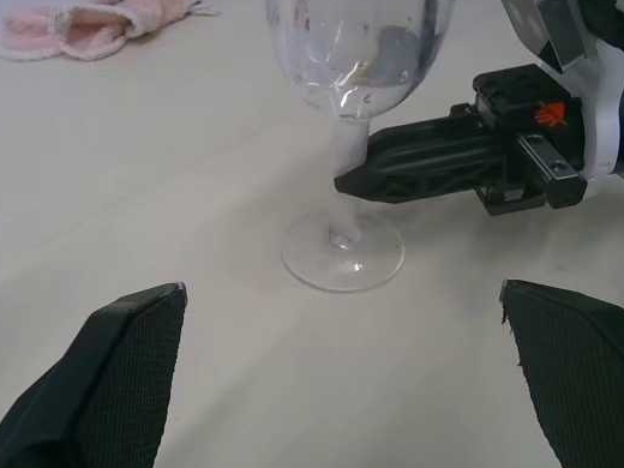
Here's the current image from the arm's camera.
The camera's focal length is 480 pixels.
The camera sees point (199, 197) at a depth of 310 mm.
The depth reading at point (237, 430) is 191 mm.
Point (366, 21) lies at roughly 171 mm from the camera.
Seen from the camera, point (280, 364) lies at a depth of 216 mm.
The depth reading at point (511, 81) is 229 mm.
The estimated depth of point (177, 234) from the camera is 282 mm.
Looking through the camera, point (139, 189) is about 317 mm away.
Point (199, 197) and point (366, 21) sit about 175 mm from each other.
